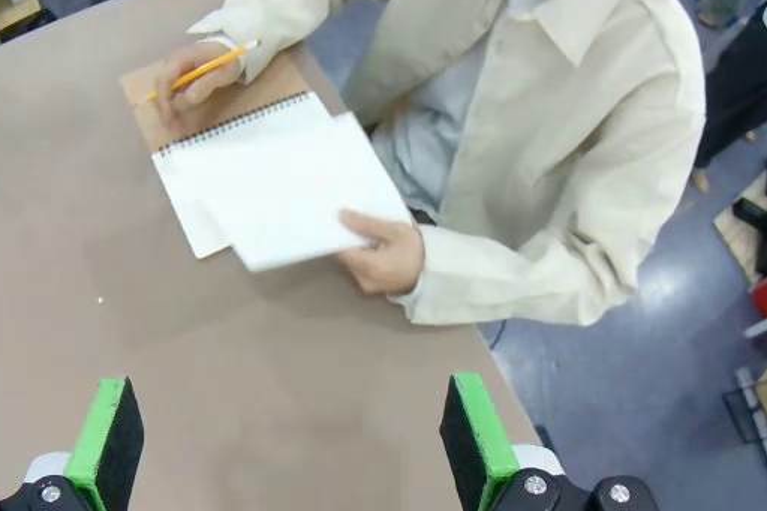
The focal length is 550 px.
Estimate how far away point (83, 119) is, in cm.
60.1
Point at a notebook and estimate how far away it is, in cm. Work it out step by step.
Location: (267, 171)
Opposite edges: (168, 194), (345, 115)
Apparent span = sqrt((345 - 168)^2 + (194 - 115)^2) = 194 px
Physical span: about 21.1 cm
Depth = focal length * physical span / apparent span = 550 * 21.1 / 194 = 59.8 cm
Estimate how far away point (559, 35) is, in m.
0.45
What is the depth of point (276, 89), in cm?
63.6
